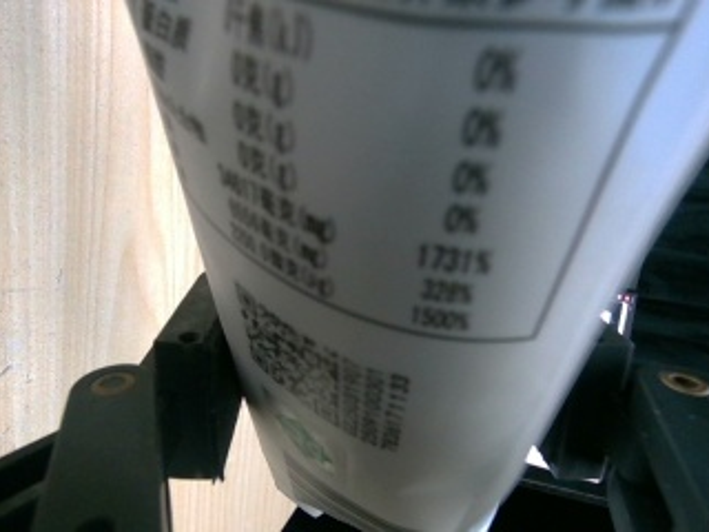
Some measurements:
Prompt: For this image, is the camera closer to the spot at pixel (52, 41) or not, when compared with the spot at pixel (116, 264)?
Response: yes

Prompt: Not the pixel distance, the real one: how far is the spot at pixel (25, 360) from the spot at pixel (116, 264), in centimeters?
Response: approx 4.9 centimetres

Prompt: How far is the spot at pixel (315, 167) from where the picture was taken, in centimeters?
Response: Estimated at 4.5 centimetres.

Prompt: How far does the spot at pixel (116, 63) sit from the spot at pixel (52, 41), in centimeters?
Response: It comes to 2.8 centimetres.

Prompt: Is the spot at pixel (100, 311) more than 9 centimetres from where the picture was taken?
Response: yes

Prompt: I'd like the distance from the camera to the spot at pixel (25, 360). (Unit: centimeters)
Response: Maybe 15.8 centimetres.

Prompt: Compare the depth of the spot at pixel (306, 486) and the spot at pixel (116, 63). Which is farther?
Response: I think the spot at pixel (116, 63).

